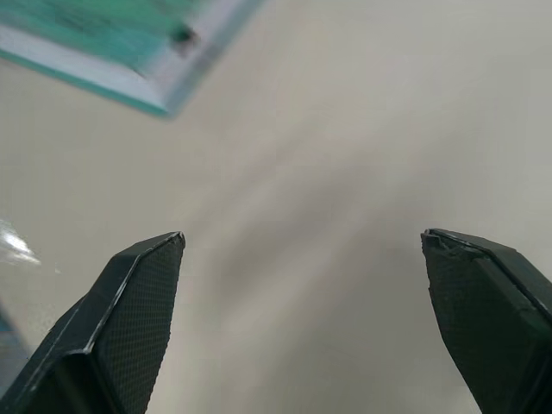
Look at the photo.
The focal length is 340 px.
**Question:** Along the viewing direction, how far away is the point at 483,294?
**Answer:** 0.070 meters

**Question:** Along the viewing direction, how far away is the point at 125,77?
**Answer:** 0.159 meters

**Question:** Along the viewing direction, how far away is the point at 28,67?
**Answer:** 0.202 meters

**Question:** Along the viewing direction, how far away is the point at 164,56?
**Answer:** 0.161 meters

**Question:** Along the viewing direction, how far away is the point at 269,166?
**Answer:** 0.147 meters

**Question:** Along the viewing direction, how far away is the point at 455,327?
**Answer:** 0.079 meters

